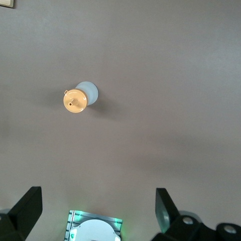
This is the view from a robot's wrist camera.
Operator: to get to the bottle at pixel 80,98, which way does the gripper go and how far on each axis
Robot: 2.3 inches left / 3.1 inches up / 10.9 inches forward.
